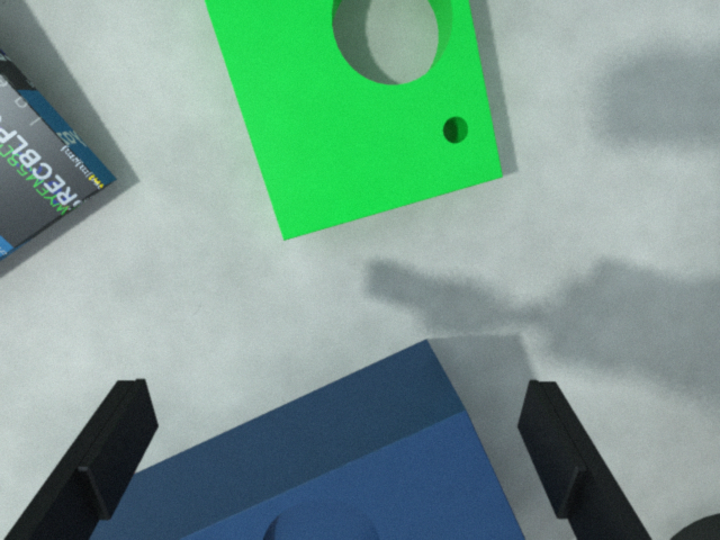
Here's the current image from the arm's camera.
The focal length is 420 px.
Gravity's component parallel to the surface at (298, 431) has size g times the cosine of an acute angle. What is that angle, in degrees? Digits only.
0
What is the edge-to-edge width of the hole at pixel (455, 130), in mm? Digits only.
11
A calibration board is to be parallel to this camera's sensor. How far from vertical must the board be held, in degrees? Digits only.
76
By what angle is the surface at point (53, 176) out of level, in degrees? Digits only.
10
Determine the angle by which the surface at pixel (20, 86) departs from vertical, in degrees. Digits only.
1
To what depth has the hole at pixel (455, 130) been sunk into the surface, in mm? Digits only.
16
